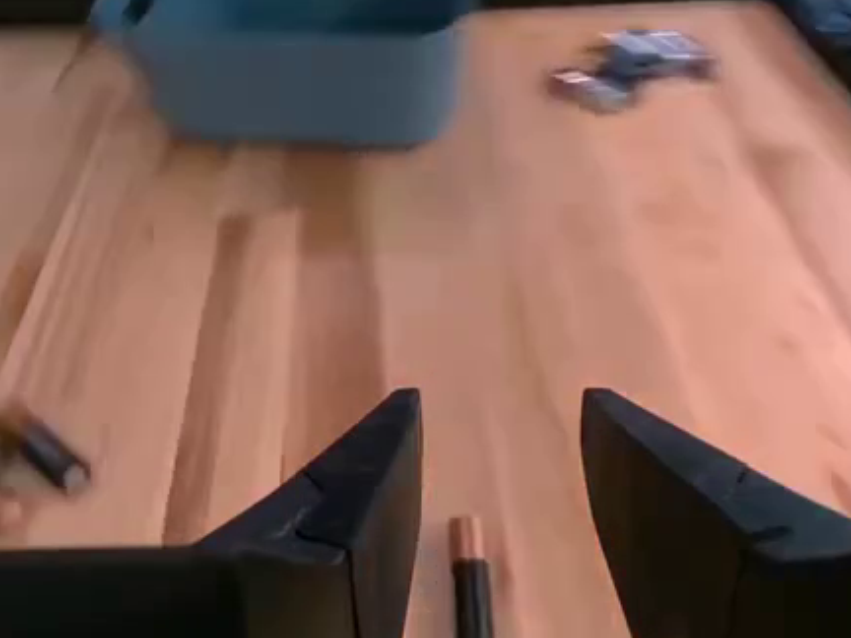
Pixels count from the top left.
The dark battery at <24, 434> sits 24 cm from the gripper's fingertips.
